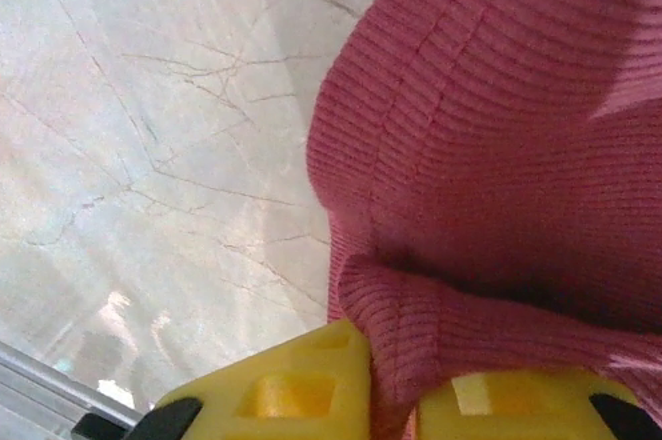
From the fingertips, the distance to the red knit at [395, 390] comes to 1 inch.
